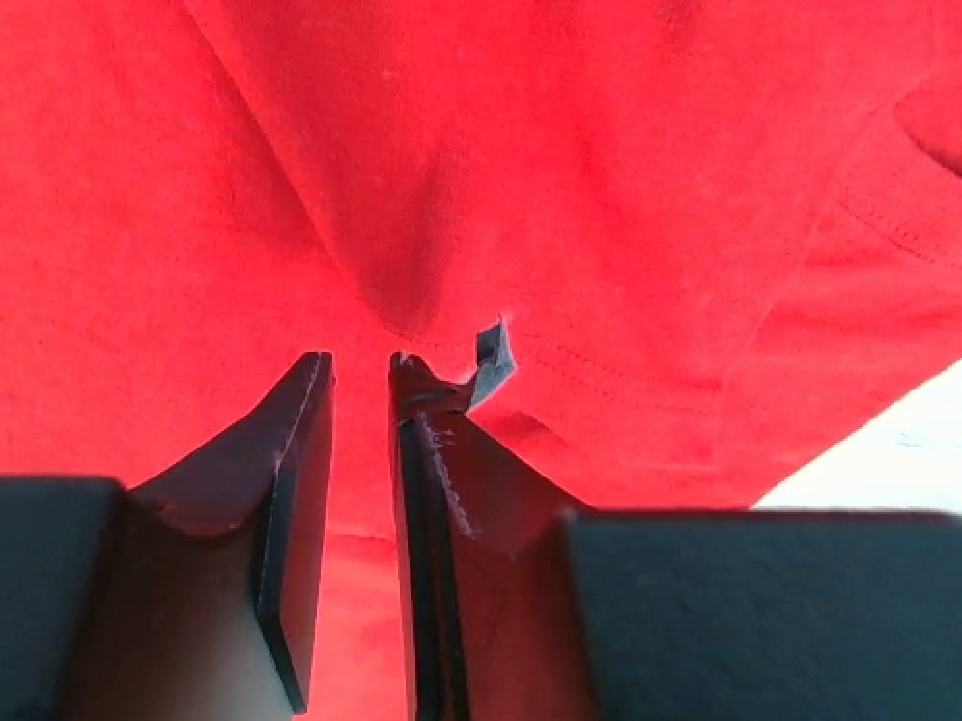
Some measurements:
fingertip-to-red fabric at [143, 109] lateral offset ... left 4.3 cm
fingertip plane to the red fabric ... 4.1 cm
